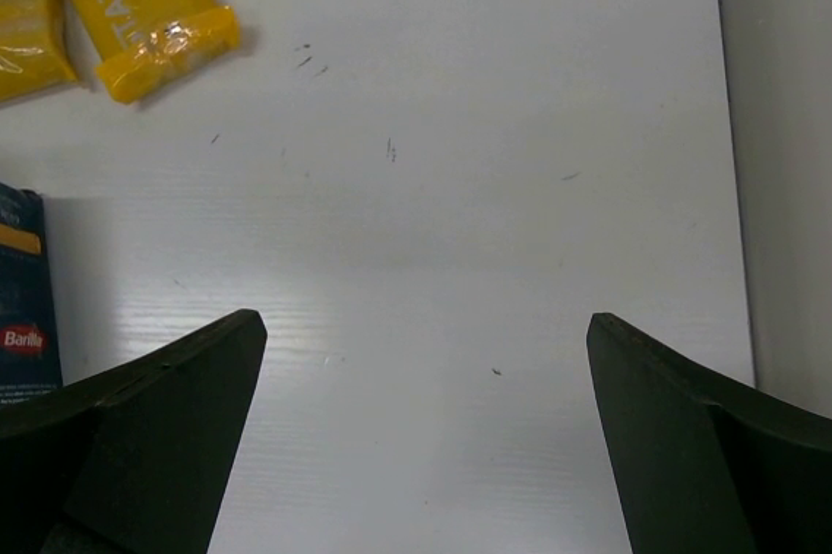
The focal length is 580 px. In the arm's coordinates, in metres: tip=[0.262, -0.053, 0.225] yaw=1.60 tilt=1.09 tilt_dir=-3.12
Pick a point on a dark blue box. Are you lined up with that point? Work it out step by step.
Dark blue box: at (2, 298)
Where the gripper would land, going straight down: (430, 355)
Gap right in the image ≈ -0.233 m
Gap up in the image ≈ 0.026 m
Image right, in the arm's axes = (cos(yaw), sin(yaw)) = (cos(1.60), sin(1.60)) = (-0.029, 1.000)
Image up, in the arm's axes = (-sin(yaw), cos(yaw)) = (-1.000, -0.029)
Move = gap right × image right + gap up × image up = -0.233 × (-0.029, 1.000) + 0.026 × (-1.000, -0.029) = (-0.019, -0.234) m
New position = tip + move = (0.262, -0.053) + (-0.019, -0.234) = (0.243, -0.287) m
Length of the move = √((-0.019)² + (-0.234)²) = 0.235 m
Lined up (within 0.02 m)? 0.235 ≥ 0.02, so no
